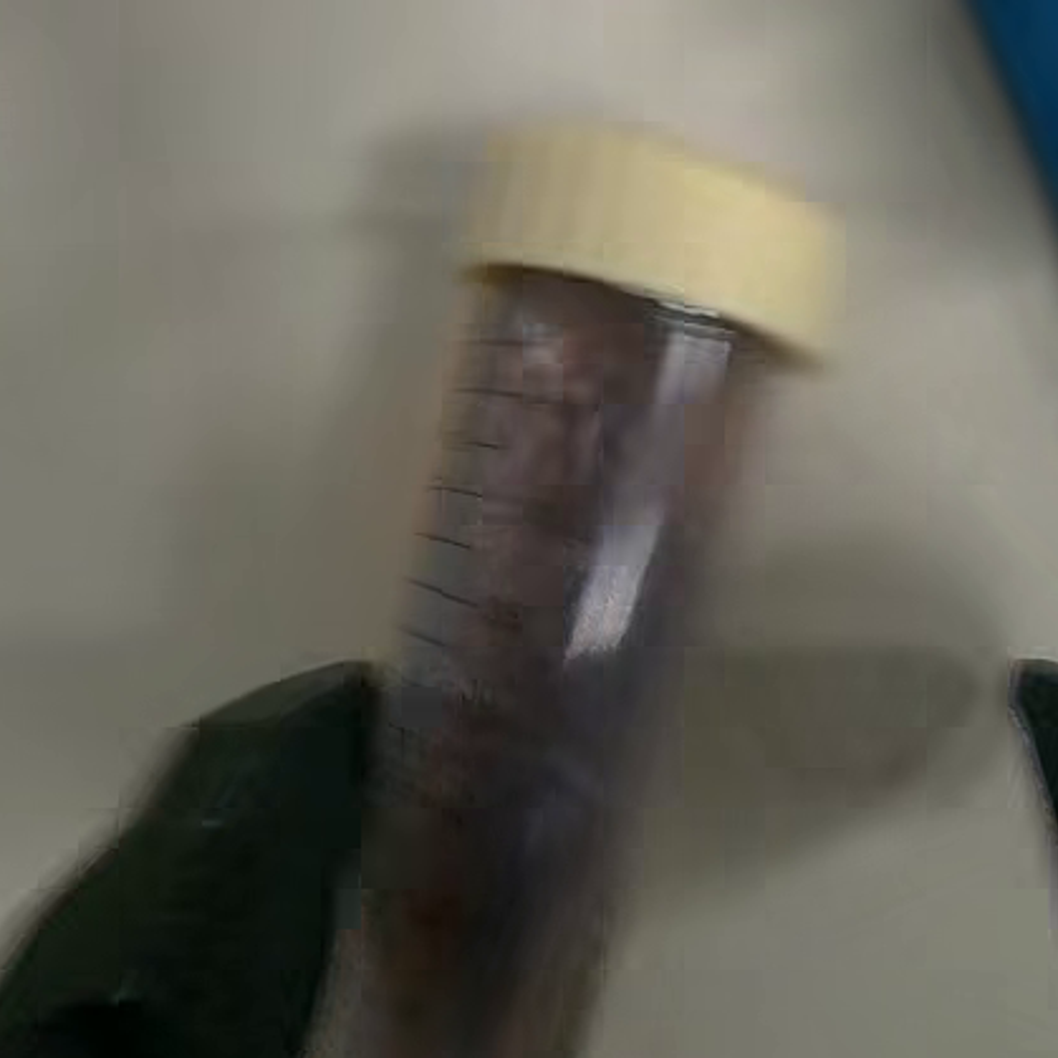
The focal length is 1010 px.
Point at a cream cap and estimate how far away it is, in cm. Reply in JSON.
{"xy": [622, 208], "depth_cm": 7.9}
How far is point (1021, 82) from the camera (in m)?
0.098
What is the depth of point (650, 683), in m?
0.087
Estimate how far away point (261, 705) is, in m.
0.085
